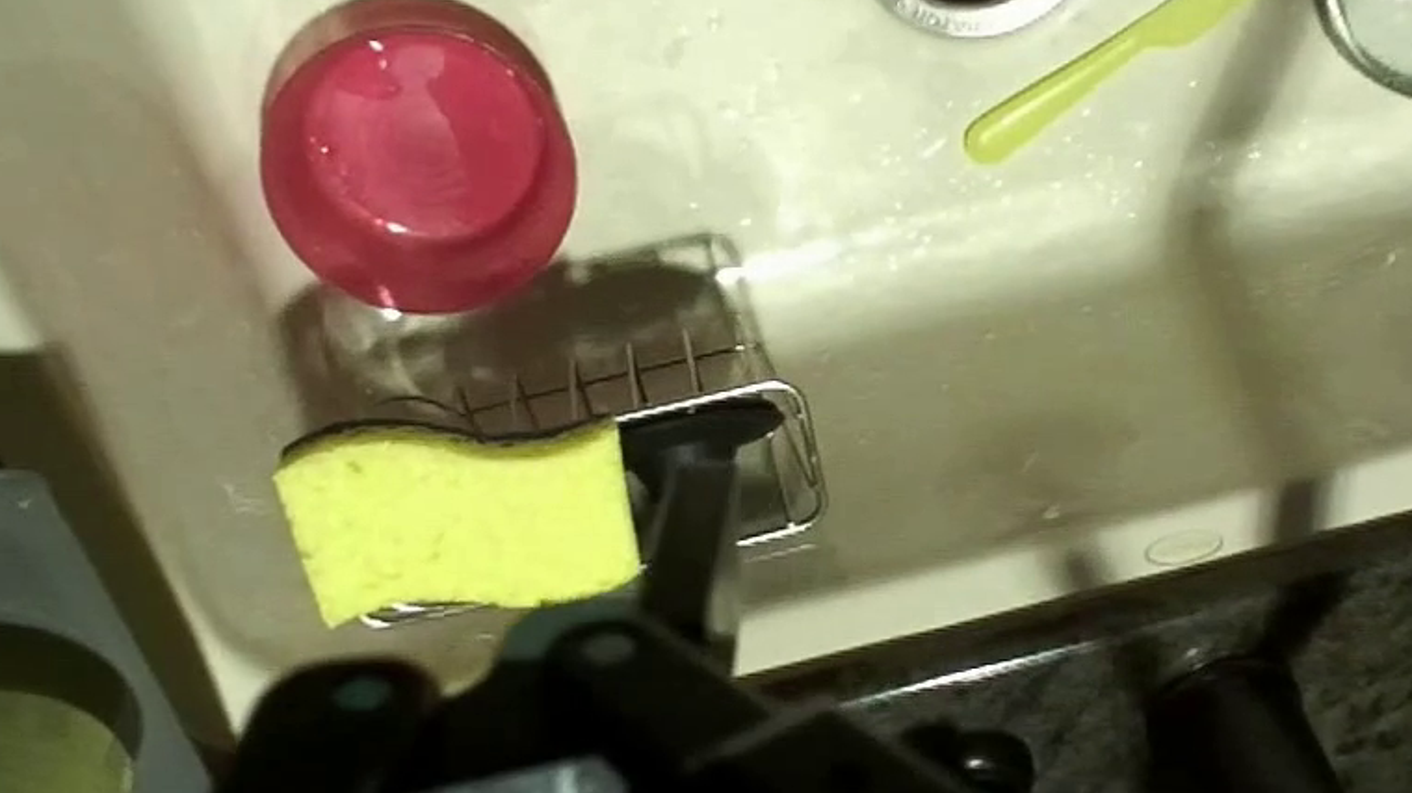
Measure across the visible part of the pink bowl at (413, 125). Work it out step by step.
Physical size ≈ 12.2 cm
Opposite edges: (261, 154), (573, 154)
Apparent size = 573 − 261 = 312 px
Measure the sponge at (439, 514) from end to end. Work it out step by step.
Physical size ≈ 11.4 cm
Opposite edges: (291, 529), (626, 497)
Apparent size = √((626 − 291)² + (529 − 497)²) = 337 px
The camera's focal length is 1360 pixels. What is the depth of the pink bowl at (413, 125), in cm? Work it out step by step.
Distance = focal length × physical size / apparent size = 1360 × 12.2 / 312 = 53.2 cm
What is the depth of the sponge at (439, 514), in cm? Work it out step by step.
Distance = focal length × physical size / apparent size = 1360 × 11.4 / 337 = 46.0 cm
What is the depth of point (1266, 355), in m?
0.606
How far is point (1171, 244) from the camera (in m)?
0.657
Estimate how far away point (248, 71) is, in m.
0.541
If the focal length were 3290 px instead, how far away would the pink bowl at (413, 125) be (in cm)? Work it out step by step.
Distance = focal length × physical size / apparent size = 3290 × 12.2 / 312 = 128.6 cm
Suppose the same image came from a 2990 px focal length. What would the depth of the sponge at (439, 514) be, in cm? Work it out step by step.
Distance = focal length × physical size / apparent size = 2990 × 11.4 / 337 = 101.1 cm
